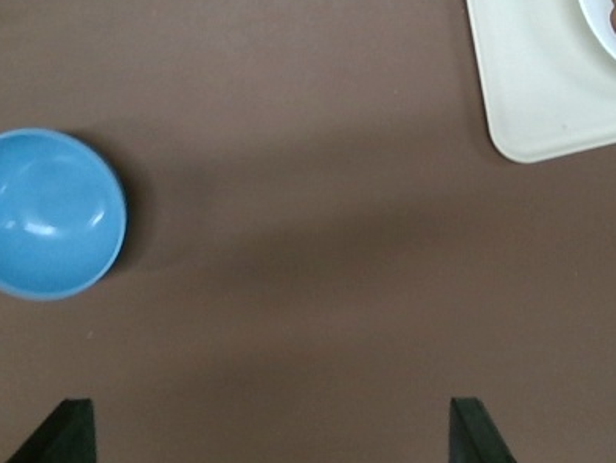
**Would the blue bowl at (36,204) remain out ahead of the end effector after it moves 80 centimeters forward? Format: JSON**
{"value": false}

**Operator here: in the gripper camera, should I jog up or down to aim at the blue bowl? Format: JSON**
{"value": "up"}

**Could you work out how far sideways the hand must move to line up with the cream bear tray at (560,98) in cm? Format: JSON Positive means right.**
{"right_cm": 22.1}

**What up/down adjustment of the end effector, in its own frame, centers it on the cream bear tray in cm? Format: JSON Positive means down.**
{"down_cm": -10.4}

**How far does the blue bowl sit to either side of the jaws in cm? Format: JSON Use signs: + is right.**
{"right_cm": -21.9}

**Would moving the gripper 20 centimeters in its pointing direction leave it still before the cream bear tray? Format: JSON**
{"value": true}

